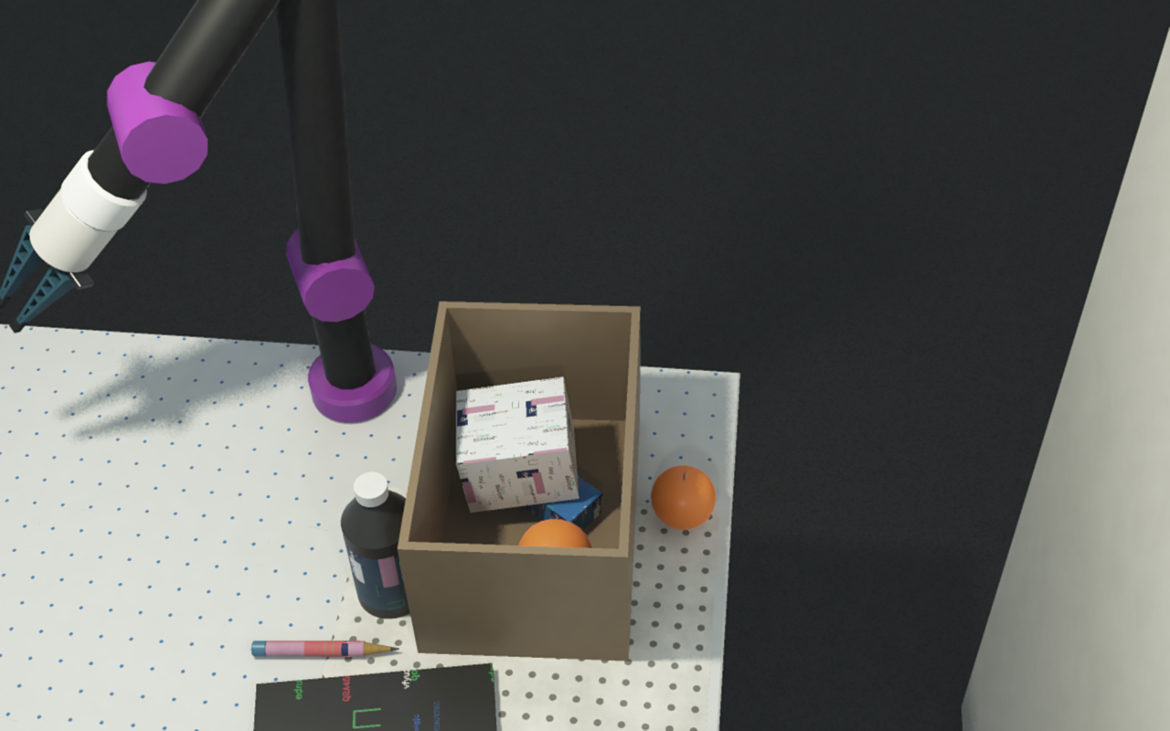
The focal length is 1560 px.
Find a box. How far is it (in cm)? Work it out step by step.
Pixel: (515, 445)
Edge pixels: (507, 385), (522, 505)
Apparent size = √((522 − 507)² + (505 − 385)²) = 121 px
Actual size ≈ 12.1 cm
Depth = focal length × actual size ÷ apparent size = 1560 × 12.1 ÷ 121 = 156.0 cm
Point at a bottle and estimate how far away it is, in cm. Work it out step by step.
Pixel: (376, 546)
Edge pixels: (345, 547), (397, 545)
Apparent size = √((397 − 345)² + (547 − 545)²) = 52 px
Actual size ≈ 4.9 cm
Depth = focal length × actual size ÷ apparent size = 1560 × 4.9 ÷ 52 = 147.0 cm
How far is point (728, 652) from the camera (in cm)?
226.0
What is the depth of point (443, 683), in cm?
144.3
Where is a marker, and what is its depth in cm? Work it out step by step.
Pixel: (316, 649)
Edge pixels: (251, 648), (398, 648)
Apparent size = 398 − 251 = 147 px
Actual size ≈ 13.9 cm
Depth = focal length × actual size ÷ apparent size = 1560 × 13.9 ÷ 147 = 147.5 cm
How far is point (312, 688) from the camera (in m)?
1.443
